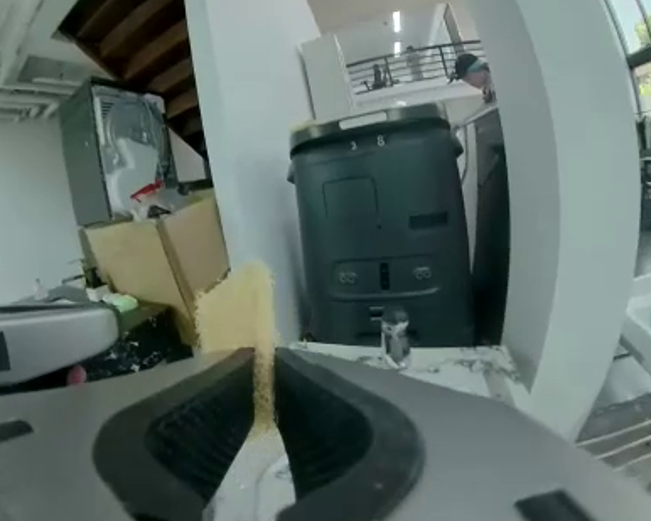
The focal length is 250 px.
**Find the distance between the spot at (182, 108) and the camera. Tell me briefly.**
It's 72.1 inches away.

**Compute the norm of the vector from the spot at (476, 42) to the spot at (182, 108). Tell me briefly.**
Around 209.0 inches, point to point.

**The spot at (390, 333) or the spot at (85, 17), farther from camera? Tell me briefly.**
Looks like the spot at (85, 17).

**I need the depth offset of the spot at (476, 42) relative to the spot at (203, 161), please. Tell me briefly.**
It's 46.2 inches farther away.

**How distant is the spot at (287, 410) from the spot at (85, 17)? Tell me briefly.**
About 97.9 inches apart.

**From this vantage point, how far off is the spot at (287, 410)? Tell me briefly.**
The depth is 4.0 inches.

